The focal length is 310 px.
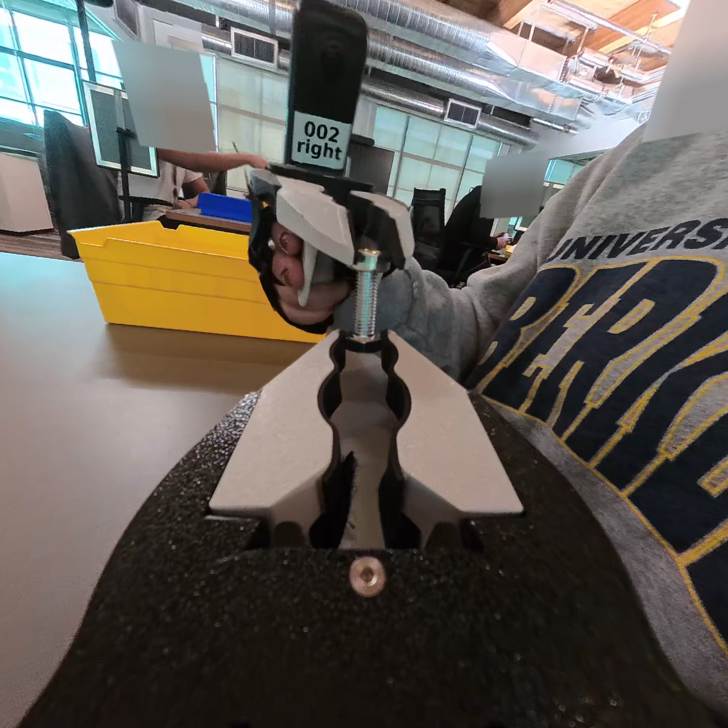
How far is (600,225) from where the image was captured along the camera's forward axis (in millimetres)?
247

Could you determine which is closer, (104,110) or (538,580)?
(538,580)

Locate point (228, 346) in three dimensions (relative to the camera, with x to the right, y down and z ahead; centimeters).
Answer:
(-16.5, -2.1, 37.1)

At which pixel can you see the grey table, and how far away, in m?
[98, 433], 0.217 m

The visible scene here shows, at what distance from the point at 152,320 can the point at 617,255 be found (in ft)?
1.552

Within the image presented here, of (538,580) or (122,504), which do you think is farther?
(122,504)

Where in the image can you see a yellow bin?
[177, 283]

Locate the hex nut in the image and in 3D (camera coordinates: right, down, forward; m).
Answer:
(364, 346), at (0.000, -0.008, 0.133)

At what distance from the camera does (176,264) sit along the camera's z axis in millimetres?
341

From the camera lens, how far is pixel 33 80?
3915 millimetres

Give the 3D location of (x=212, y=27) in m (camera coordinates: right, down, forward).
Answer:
(-2.184, -4.858, 4.405)

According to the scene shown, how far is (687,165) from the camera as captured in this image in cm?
21.7

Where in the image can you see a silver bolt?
(365, 299)

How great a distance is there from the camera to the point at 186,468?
71 millimetres

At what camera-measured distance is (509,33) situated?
362.7cm

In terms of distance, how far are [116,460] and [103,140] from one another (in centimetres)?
188.0

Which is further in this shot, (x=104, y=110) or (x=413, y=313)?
(x=104, y=110)

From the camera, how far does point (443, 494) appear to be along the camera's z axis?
66mm

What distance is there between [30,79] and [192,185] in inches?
180.90

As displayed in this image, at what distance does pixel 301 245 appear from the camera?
16.4 cm

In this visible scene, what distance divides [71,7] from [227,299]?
6.120 metres
